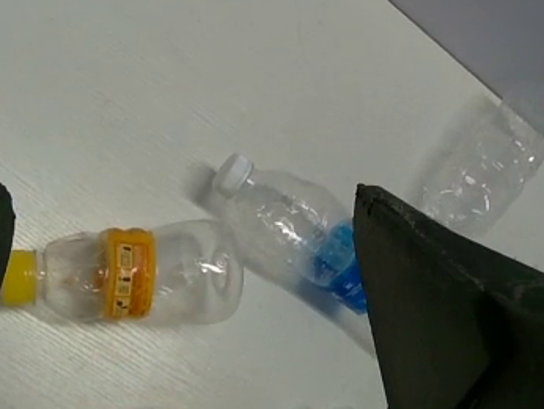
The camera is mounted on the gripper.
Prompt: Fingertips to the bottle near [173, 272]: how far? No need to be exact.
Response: 25 centimeters.

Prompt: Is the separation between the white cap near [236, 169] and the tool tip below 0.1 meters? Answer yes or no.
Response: No.

